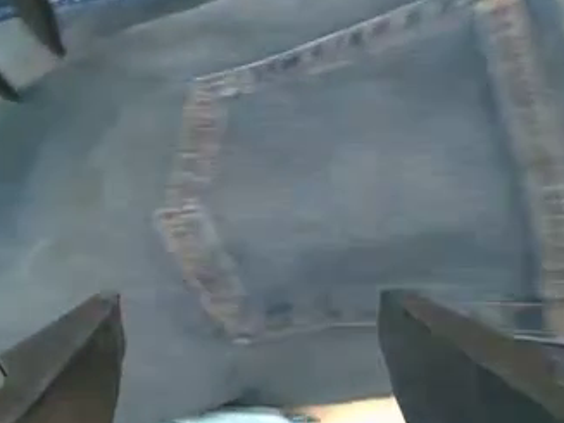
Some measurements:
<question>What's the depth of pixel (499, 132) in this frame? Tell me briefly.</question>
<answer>Roughly 10.3 inches.</answer>
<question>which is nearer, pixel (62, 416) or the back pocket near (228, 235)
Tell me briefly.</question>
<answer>I'd say pixel (62, 416).</answer>
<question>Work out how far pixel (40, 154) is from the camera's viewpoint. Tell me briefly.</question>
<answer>The depth is 12.2 inches.</answer>
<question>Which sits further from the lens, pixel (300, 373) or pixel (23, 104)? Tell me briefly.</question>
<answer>It's pixel (23, 104).</answer>
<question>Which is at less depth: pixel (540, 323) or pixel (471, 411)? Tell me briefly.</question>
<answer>Should be pixel (471, 411).</answer>
